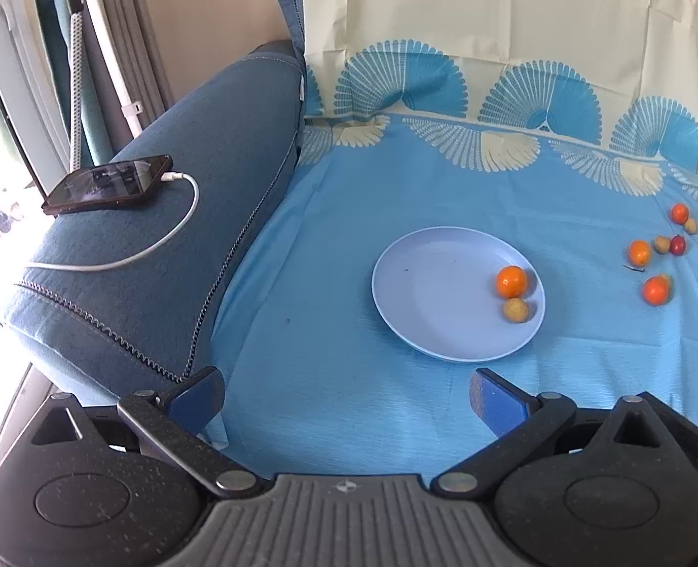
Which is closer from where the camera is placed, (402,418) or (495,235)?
(402,418)

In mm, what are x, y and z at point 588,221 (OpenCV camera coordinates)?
(370, -95, 493)

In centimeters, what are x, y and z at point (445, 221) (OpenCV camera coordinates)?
(13.3, -8.6, 50.7)

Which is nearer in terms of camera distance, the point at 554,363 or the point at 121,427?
the point at 121,427

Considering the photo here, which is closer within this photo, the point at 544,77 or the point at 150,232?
the point at 150,232

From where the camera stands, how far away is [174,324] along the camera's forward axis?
323 millimetres

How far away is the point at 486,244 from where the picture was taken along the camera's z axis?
0.451 meters

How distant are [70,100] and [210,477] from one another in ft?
3.138

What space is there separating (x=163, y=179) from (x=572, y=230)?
0.532 metres

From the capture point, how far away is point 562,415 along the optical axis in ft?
0.266

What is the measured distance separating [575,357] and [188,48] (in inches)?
43.24

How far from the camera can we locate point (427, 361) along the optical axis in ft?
1.206

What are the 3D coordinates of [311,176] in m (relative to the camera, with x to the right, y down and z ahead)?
(-0.058, -0.167, 0.574)

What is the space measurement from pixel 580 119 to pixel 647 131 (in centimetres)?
17.5

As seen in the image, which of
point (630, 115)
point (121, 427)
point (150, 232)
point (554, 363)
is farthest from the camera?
point (630, 115)

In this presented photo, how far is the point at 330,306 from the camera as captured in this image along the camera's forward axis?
0.423 metres

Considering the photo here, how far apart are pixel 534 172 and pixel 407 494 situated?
2.112 ft

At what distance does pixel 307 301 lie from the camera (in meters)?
0.429

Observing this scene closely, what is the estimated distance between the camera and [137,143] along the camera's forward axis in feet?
1.329

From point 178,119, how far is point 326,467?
46.0 cm

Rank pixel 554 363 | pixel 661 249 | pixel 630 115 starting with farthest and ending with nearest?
pixel 630 115
pixel 661 249
pixel 554 363

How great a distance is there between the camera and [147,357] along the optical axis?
0.280m

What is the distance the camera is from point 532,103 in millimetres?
615
